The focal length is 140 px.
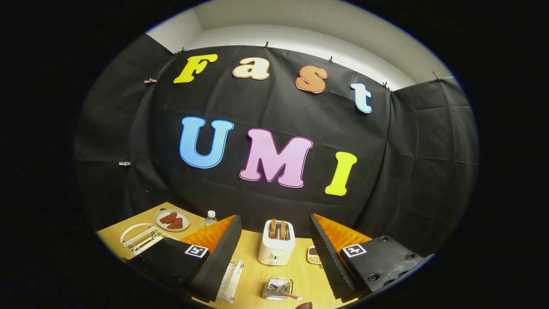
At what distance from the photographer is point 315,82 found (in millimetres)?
739

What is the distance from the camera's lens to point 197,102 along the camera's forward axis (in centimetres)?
67.0

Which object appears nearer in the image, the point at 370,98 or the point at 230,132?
the point at 230,132

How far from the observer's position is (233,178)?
0.718m

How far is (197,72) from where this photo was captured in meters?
0.655

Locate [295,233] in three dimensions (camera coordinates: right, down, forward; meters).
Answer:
(0.110, 0.535, 0.780)

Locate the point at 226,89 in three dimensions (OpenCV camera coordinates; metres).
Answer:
(-0.303, -0.473, 0.685)

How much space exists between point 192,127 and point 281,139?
1.690ft

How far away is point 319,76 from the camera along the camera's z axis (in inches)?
29.07

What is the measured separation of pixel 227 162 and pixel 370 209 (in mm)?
1032

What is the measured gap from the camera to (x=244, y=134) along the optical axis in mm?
712

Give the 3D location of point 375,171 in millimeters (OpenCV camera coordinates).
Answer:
(702, 90, 838)

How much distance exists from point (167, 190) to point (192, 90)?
0.759 m

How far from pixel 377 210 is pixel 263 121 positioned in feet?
3.427

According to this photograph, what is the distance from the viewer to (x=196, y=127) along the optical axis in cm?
67.7

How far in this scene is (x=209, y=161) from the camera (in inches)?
27.45

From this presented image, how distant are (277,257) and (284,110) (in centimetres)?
78.1

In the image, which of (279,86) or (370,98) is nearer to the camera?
(279,86)

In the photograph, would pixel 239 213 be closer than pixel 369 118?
Yes

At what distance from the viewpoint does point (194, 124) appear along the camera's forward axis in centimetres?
67.3

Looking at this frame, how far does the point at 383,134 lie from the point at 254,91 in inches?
38.21
